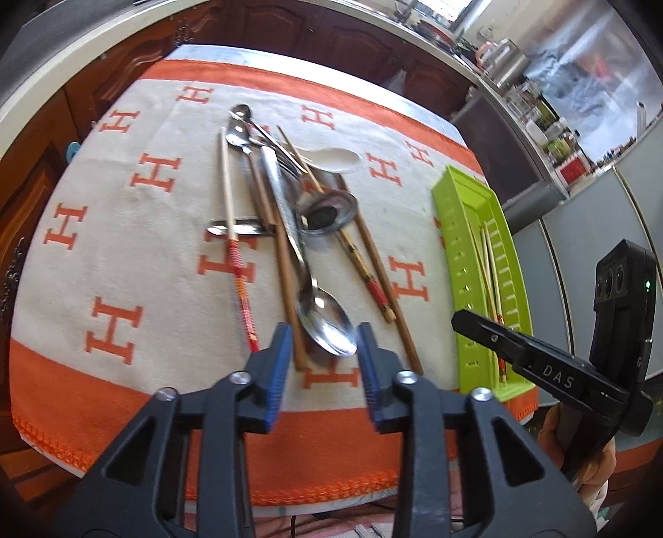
[request] please estimate depth for pixel column 517, row 291
Tell me briefly.
[reply] Around 0.268m.
[request] please estimate depth for the large steel spoon near column 327, row 327
Tell me briefly.
[reply] Around 0.179m.
[request] please estimate depth for pixel column 509, row 113
Tell me briefly.
[reply] Around 0.656m.
[request] please estimate depth for pixel column 390, row 169
Tell me briefly.
[reply] Around 0.314m.
